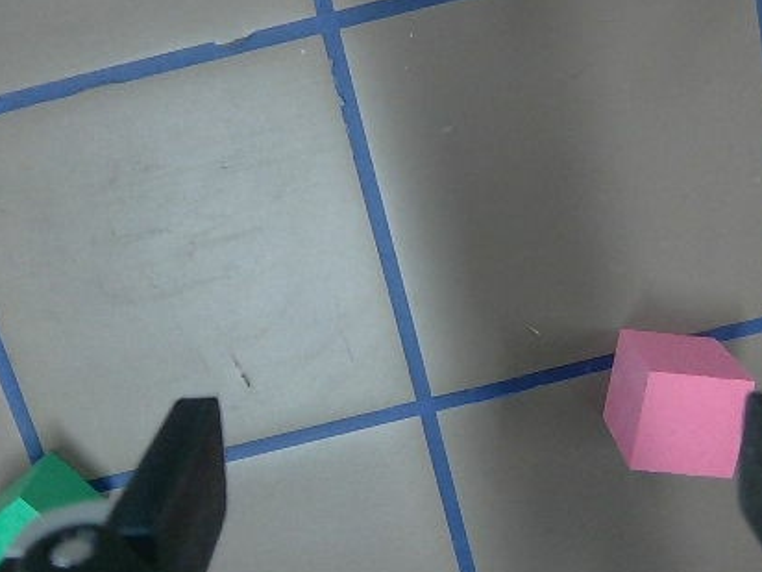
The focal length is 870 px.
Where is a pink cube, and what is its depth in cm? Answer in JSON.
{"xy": [677, 393], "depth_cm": 46.9}
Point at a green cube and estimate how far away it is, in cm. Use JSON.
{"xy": [54, 485], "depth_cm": 50.7}
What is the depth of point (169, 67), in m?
0.477
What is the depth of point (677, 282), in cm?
51.8
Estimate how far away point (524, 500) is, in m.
0.548
